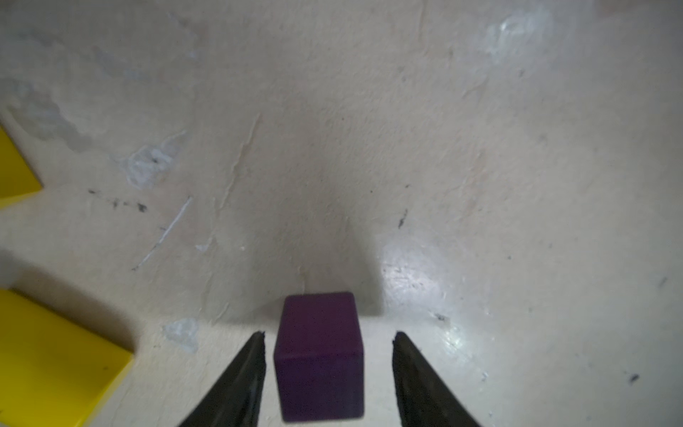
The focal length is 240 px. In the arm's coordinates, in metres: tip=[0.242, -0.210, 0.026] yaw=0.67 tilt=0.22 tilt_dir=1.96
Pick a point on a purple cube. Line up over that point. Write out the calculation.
Purple cube: pixel (319, 355)
Going straight down, the gripper lands at: (330, 342)
Error right in the picture ≈ -0.004 m
Error up in the picture ≈ 0.010 m (measured parallel to the ground, though from here the point appears below the landing spot)
Picture right, in the arm's axes = (cos(yaw), sin(yaw)) = (cos(0.67), sin(0.67)) = (0.784, 0.621)
Picture up, in the arm's axes = (-sin(yaw), cos(yaw)) = (-0.621, 0.784)
Move = error right · picture right + error up · picture up = -0.004 · (0.784, 0.621) + 0.010 · (-0.621, 0.784) = (-0.009, 0.005) m
Goal = tip + move = (0.242, -0.210) + (-0.009, 0.005) = (0.233, -0.205) m
Length of the move = √((-0.009)² + 0.005²) = 0.010 m
Lined up before the move (within 0.02 m)? 0.010 < 0.02, so yes
